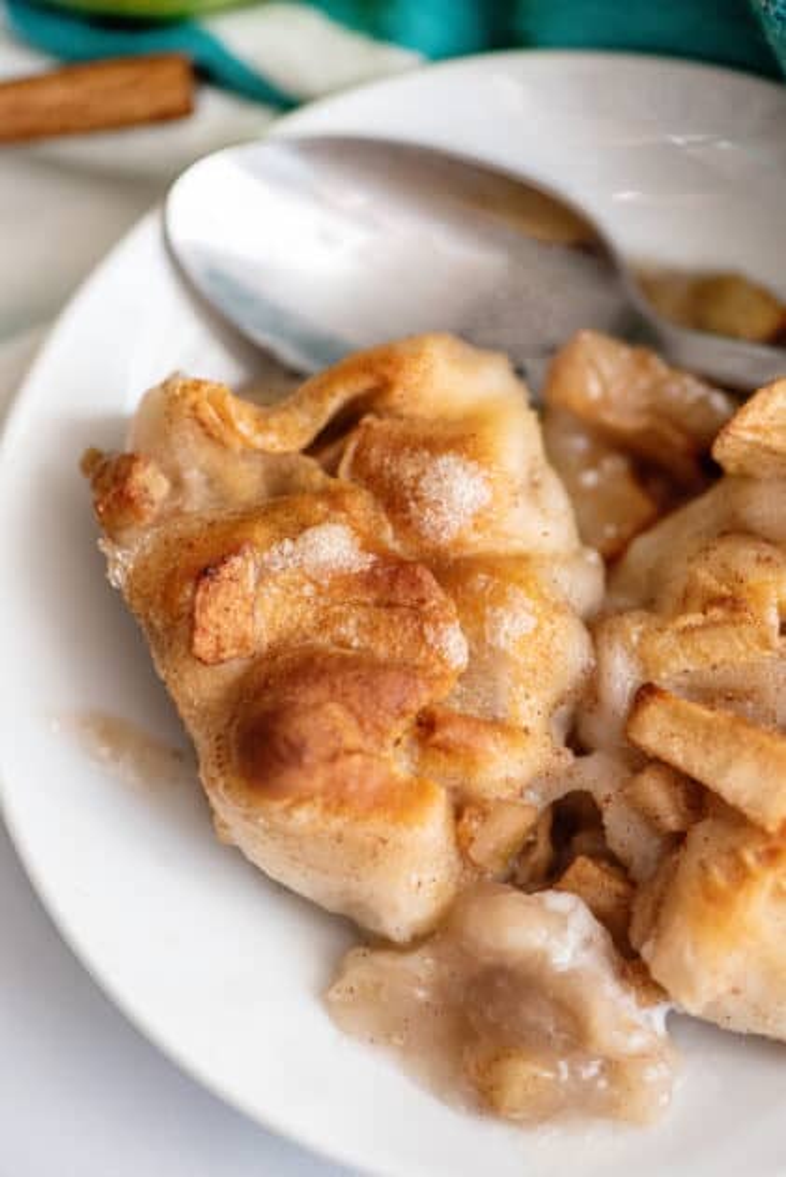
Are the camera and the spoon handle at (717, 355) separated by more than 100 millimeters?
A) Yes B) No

A) Yes

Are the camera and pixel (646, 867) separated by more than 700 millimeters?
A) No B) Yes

A) No

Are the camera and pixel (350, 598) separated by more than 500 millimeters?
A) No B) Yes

A) No

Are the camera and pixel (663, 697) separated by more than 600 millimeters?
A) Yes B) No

B) No

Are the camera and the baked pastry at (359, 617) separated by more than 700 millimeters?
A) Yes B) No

B) No

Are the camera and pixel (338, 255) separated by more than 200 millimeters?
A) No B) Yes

B) Yes

